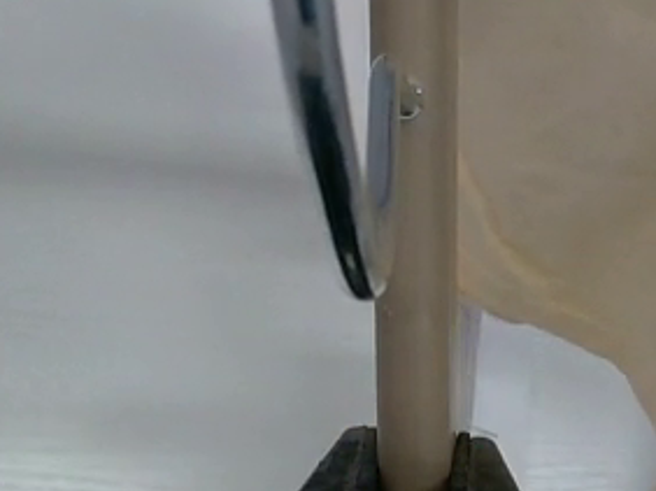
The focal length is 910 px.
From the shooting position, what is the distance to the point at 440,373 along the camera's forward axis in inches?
4.63

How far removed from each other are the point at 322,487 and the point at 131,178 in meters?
0.35

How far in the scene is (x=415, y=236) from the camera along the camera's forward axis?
0.12m

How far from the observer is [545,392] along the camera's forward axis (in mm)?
445

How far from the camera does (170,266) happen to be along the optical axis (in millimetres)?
441

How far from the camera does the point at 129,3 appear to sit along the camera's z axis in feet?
1.58

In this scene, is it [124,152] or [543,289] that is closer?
[543,289]

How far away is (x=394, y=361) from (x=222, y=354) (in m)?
0.32

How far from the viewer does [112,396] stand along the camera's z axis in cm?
41.9

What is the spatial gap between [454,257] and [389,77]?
2.4cm

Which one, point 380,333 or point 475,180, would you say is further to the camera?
point 475,180

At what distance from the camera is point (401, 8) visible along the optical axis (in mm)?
113

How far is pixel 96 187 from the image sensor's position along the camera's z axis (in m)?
0.45

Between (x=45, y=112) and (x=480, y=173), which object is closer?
(x=480, y=173)

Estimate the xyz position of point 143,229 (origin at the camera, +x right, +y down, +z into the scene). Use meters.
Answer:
(-0.085, -0.006, 0.445)

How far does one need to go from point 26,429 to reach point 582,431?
260 millimetres

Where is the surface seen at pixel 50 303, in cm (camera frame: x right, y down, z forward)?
(-12.3, 2.7, 42.8)

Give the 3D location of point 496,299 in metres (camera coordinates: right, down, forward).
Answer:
(0.060, 0.019, 0.317)

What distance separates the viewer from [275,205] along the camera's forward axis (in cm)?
45.8

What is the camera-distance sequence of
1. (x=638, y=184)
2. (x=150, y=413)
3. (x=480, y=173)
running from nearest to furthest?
(x=638, y=184)
(x=480, y=173)
(x=150, y=413)

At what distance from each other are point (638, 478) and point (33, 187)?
32.3 cm

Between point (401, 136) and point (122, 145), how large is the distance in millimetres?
360

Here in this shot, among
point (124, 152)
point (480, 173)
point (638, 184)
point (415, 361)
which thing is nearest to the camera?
point (415, 361)
